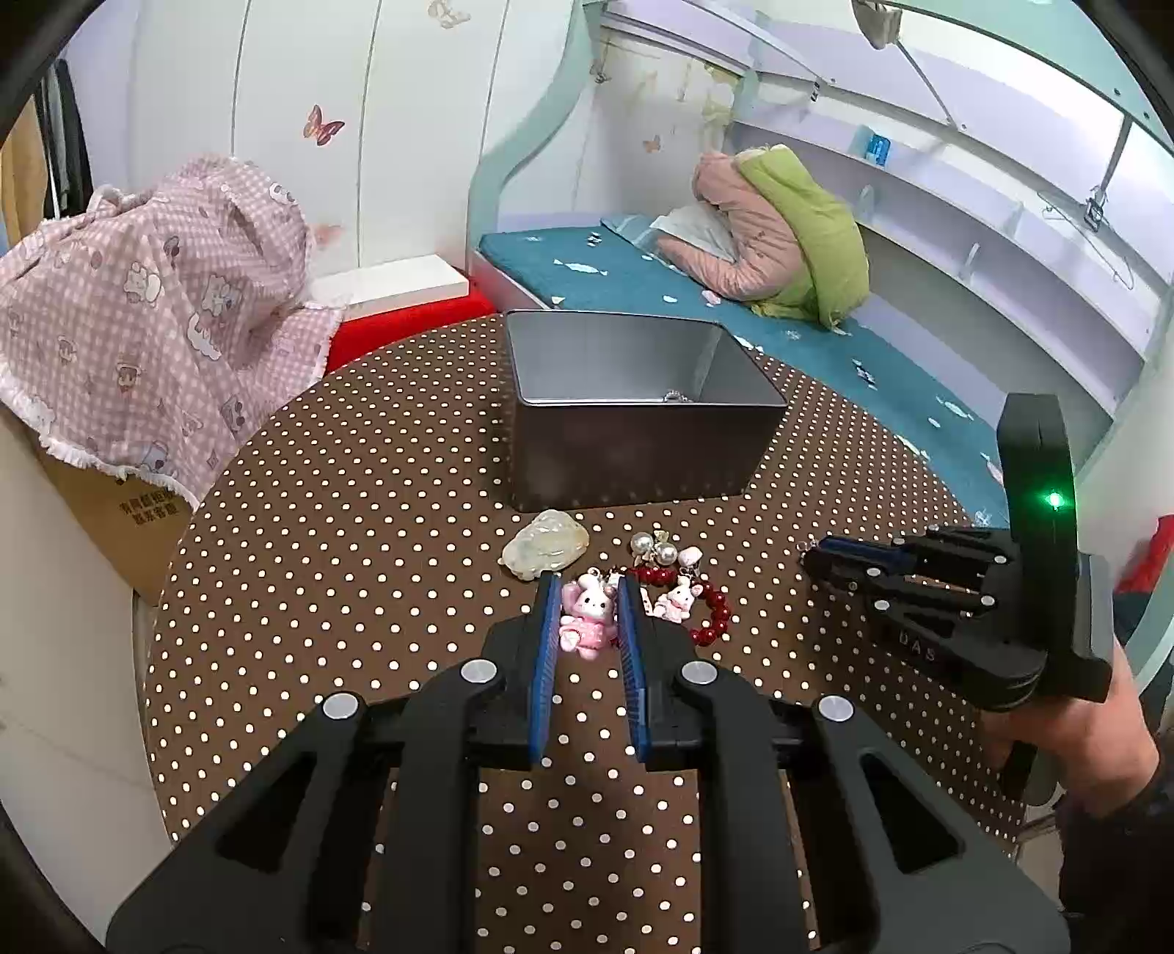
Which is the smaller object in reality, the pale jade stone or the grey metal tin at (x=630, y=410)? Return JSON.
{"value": "pale jade stone"}
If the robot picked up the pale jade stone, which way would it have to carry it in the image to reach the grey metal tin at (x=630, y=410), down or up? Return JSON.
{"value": "up"}
